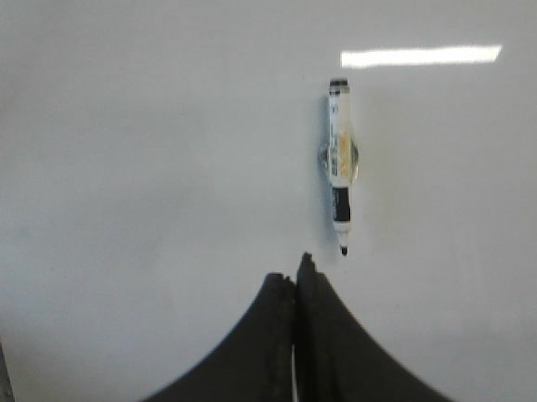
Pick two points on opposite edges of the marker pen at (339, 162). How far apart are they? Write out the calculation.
Physical span ≈ 12.6 cm
Endpoints: (339, 79), (339, 245)
Span in pixels = 245 - 79 = 166 px
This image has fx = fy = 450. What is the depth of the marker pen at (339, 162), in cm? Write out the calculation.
Distance from the camera = focal length × physical span / span in pixels = 450 × 12.6 / 166 = 34.2 cm
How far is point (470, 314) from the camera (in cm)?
38.8
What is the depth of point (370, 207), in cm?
36.5
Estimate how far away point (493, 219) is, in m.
0.366
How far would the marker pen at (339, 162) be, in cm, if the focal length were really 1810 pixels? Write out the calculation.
Distance from the camera = focal length × physical span / span in pixels = 1810 × 12.6 / 166 = 137.4 cm
